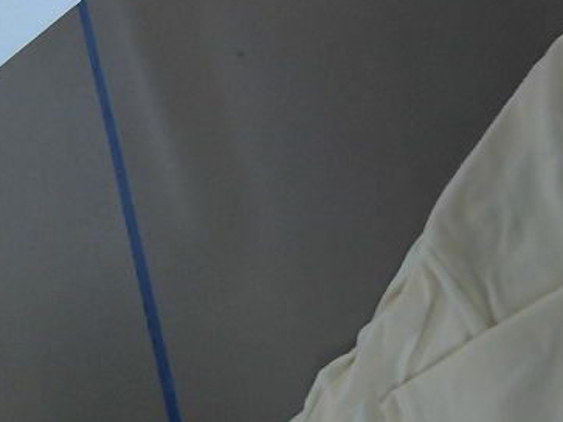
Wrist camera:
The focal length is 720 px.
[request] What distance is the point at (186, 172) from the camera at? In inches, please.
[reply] 18.2 inches
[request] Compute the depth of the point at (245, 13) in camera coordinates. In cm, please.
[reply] 44.2 centimetres
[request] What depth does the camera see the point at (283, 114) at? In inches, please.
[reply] 16.6 inches
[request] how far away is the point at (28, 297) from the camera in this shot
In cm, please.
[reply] 55.1 centimetres
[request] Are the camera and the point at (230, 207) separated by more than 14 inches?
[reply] Yes
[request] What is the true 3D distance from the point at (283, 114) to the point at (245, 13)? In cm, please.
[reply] 7.3 centimetres
